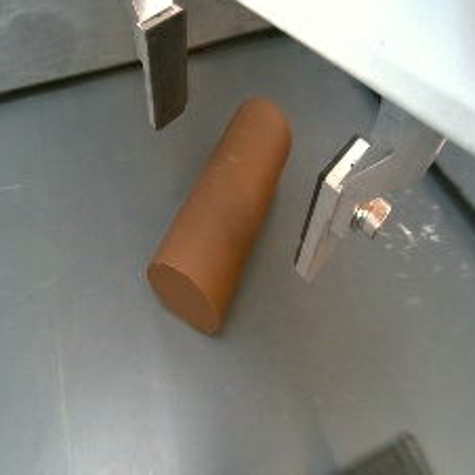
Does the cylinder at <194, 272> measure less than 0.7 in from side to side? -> no
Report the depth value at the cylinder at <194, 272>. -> 5.7 in
